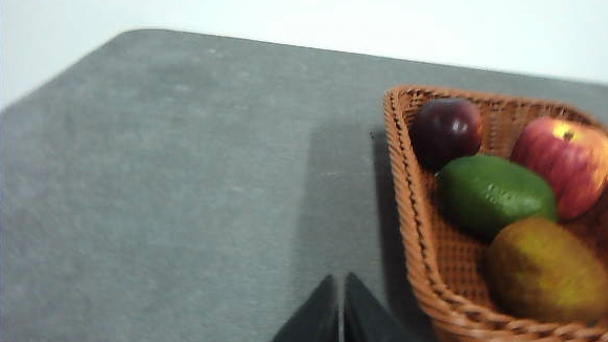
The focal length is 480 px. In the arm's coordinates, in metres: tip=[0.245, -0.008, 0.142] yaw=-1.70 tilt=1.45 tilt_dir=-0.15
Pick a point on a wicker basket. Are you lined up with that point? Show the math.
Wicker basket: at (419, 236)
Where the gripper would land if it went straight down: below the picture
Gap right in the picture: about 0.049 m
Gap up in the picture: about 0.112 m
Picture right, in the arm's axes = (cos(yaw), sin(yaw)) = (cos(-1.70), sin(-1.70)) = (-0.129, -0.992)
Picture up, in the arm's axes = (-sin(yaw), cos(yaw)) = (0.992, -0.129)
Move = gap right * picture right + gap up * picture up = 0.049 * (-0.129, -0.992) + 0.112 * (0.992, -0.129) = (0.105, -0.063) m
New position = tip + move = (0.245, -0.008) + (0.105, -0.063) = (0.350, -0.071) m
Length of the move = sqrt(0.105^2 + (-0.063)^2) = 0.122 m
Lined up (within 0.02 m)? 0.122 >= 0.02, so no
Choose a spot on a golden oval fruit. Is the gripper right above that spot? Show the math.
Golden oval fruit: at (549, 270)
Where the gripper would land if it went straight down: below the picture
Gap right in the picture: about 0.120 m
Gap up in the picture: about 0.106 m
Picture right, in the arm's axes = (cos(yaw), sin(yaw)) = (cos(-1.70), sin(-1.70)) = (-0.129, -0.992)
Picture up, in the arm's axes = (-sin(yaw), cos(yaw)) = (0.992, -0.129)
Move = gap right * picture right + gap up * picture up = 0.120 * (-0.129, -0.992) + 0.106 * (0.992, -0.129) = (0.090, -0.133) m
New position = tip + move = (0.245, -0.008) + (0.090, -0.133) = (0.335, -0.141) m
Length of the move = sqrt(0.090^2 + (-0.133)^2) = 0.161 m
Lined up (within 0.02 m)? 0.161 >= 0.02, so no
